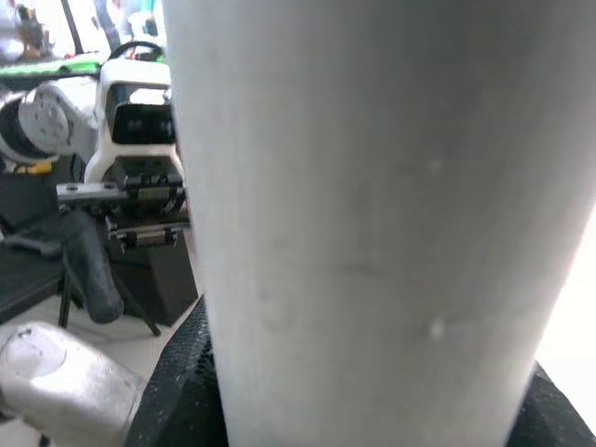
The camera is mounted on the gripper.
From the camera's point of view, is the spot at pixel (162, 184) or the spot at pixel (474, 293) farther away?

Of the spot at pixel (474, 293) and the spot at pixel (162, 184), the camera is farther from the spot at pixel (162, 184).

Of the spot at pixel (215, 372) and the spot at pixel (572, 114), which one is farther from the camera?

Between the spot at pixel (215, 372) and the spot at pixel (572, 114), the one that lies farther from the camera is the spot at pixel (215, 372).

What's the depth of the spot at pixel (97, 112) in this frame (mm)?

From where the picture was taken, the spot at pixel (97, 112) is about 232 mm away.

